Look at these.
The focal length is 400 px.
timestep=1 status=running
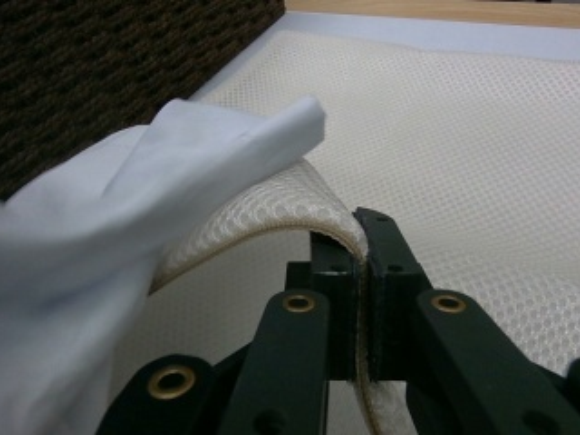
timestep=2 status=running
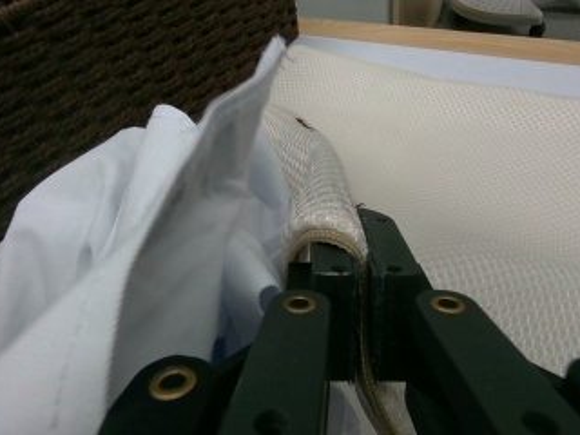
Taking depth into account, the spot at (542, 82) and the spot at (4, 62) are 355 millimeters apart.
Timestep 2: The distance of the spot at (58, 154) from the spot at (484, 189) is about 257 millimeters.
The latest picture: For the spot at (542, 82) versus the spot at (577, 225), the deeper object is the spot at (542, 82).
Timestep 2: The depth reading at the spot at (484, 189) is 224 millimeters.
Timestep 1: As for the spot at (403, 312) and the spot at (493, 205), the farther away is the spot at (493, 205).
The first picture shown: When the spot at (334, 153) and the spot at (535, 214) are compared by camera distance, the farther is the spot at (334, 153).
